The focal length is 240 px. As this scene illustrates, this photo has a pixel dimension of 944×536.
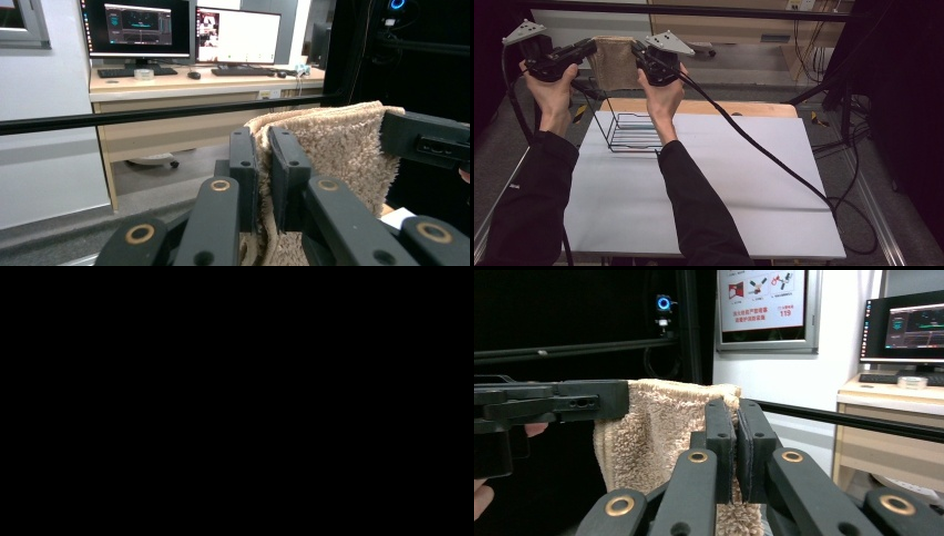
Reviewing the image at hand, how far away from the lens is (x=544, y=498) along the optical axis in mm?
1176

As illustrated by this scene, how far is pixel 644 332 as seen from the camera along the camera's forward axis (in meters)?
1.29

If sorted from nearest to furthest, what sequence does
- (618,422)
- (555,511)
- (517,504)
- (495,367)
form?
(618,422) < (495,367) < (517,504) < (555,511)

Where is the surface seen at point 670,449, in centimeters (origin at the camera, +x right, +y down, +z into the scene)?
(-2.1, 2.6, 13.5)

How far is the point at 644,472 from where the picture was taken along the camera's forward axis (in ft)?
0.54

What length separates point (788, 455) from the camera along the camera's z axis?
71 millimetres

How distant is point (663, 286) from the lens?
1.31 m

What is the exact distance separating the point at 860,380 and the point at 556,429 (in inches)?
61.13

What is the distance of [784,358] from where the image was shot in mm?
1297

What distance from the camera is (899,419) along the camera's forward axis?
102.8 cm

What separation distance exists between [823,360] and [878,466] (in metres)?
0.58

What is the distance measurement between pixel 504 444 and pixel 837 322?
1.29 meters

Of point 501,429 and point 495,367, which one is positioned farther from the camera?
point 495,367

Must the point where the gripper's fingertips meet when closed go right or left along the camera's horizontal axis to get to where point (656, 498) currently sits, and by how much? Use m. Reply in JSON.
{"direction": "left", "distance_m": 0.023}

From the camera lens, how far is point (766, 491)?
79mm

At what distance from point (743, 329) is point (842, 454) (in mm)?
871

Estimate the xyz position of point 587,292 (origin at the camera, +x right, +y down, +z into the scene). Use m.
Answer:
(-0.530, -0.483, 1.048)

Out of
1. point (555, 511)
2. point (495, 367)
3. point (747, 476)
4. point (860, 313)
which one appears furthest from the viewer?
point (860, 313)

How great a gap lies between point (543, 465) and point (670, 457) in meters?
1.29

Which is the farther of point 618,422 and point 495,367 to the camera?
point 495,367

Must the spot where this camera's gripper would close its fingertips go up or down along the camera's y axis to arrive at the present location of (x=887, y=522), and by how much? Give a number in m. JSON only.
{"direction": "down", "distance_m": 0.017}

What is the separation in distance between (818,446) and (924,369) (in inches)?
28.35

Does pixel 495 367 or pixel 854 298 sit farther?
pixel 854 298

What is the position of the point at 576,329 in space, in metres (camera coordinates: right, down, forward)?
(-0.574, -0.320, 1.041)

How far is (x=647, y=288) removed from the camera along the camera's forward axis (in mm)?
1258

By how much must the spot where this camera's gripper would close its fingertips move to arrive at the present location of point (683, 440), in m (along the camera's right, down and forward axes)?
(-0.021, 0.013, 0.012)

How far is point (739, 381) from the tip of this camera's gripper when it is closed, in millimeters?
1436
